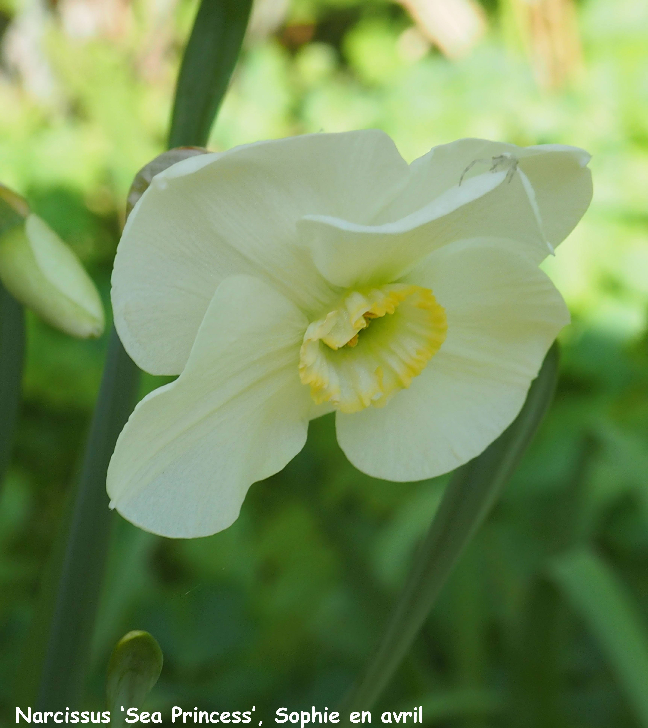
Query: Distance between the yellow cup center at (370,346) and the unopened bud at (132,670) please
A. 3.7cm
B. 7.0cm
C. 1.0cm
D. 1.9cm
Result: B
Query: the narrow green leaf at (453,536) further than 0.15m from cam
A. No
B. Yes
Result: B
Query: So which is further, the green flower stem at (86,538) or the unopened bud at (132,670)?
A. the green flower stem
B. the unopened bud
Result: A
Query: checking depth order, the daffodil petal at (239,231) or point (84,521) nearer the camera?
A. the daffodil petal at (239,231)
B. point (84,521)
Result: A
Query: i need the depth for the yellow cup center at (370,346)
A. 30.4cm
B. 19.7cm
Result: B
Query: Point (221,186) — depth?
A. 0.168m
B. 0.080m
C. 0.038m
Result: A
